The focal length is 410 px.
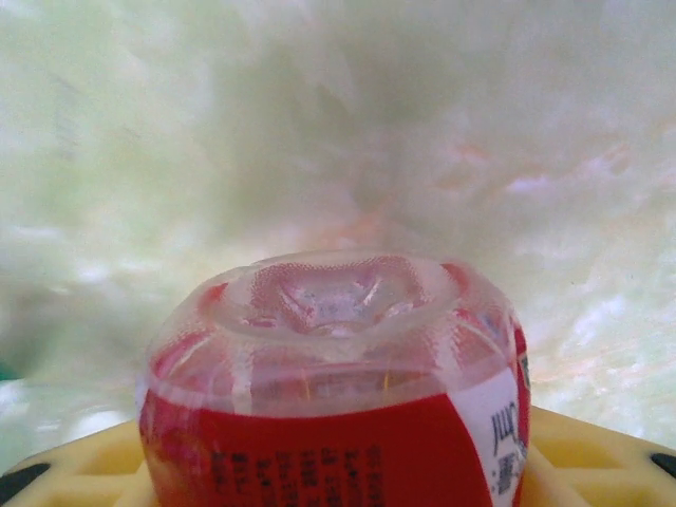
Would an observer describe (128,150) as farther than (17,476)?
Yes

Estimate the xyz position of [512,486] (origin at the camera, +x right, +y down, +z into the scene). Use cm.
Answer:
(2.4, 3.2, 5.6)

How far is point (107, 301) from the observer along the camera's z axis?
0.154m

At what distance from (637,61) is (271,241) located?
13.7cm

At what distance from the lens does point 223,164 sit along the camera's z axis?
0.146 meters

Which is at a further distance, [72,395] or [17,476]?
[72,395]

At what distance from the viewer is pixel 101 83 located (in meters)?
0.143

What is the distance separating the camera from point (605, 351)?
14.9 centimetres

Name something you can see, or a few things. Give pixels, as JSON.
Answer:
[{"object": "red-label bottle", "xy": [333, 391]}]

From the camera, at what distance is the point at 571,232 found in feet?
0.471

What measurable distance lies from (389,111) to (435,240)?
0.156 feet

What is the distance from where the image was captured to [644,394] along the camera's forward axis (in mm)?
150

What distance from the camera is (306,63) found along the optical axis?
0.140 m

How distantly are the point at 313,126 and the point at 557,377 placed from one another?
0.417 feet

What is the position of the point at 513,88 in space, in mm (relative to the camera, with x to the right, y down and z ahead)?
(58, -56, 138)

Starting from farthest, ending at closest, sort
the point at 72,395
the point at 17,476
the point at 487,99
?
1. the point at 72,395
2. the point at 487,99
3. the point at 17,476

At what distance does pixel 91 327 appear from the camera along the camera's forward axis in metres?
0.156

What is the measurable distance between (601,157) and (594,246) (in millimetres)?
31
